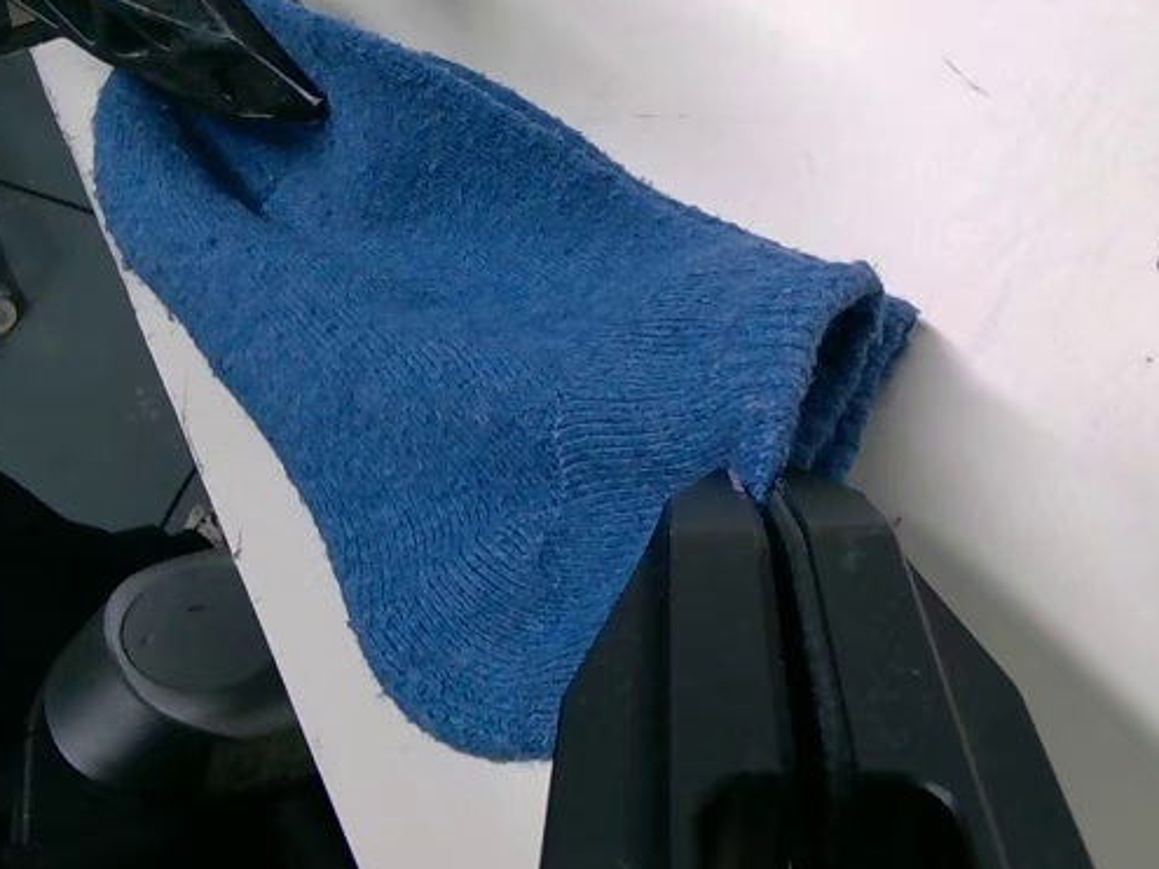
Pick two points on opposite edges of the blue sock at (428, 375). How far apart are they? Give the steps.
True size ~ 8.0 cm
Edge pixels: (335, 566), (553, 121)
Size in the image = sqrt((553 - 335)**2 + (566 - 121)**2) = 496 px
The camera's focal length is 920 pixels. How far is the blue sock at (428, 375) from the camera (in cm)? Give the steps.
Depth = focal length * true size / size in the image = 920 * 8.0 / 496 = 14.8 cm
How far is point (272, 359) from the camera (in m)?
0.15
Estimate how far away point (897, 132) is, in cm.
15.8
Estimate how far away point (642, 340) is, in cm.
12.2
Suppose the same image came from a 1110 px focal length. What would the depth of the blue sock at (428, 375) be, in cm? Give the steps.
Depth = focal length * true size / size in the image = 1110 * 8.0 / 496 = 17.9 cm
